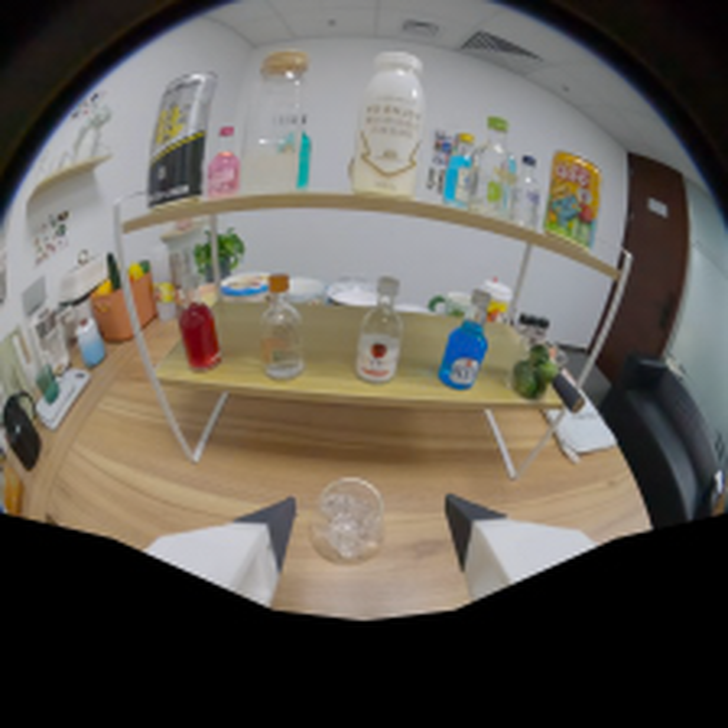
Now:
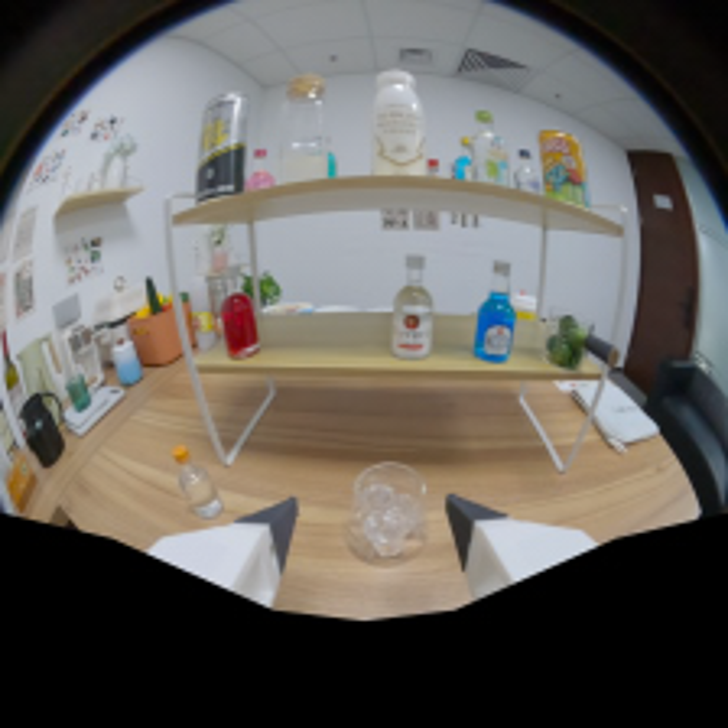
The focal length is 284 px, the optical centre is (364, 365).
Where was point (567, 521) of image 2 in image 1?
hidden
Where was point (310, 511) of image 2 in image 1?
hidden
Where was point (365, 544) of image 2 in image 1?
[328, 546]
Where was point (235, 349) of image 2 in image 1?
[196, 361]
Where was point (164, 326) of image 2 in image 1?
[125, 302]
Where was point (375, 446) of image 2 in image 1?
[335, 442]
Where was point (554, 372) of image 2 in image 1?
[516, 402]
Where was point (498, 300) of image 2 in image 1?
[471, 329]
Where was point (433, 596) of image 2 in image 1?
[389, 593]
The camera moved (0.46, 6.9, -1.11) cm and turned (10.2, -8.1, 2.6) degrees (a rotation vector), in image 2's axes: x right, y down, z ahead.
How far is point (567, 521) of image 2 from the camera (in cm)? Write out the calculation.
Same point in image 1: hidden, so can't triangulate
Estimated depth ≈ 23.3 cm
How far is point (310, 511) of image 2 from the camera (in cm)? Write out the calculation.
Same point in image 1: hidden, so can't triangulate
Estimated depth ≈ 29.1 cm
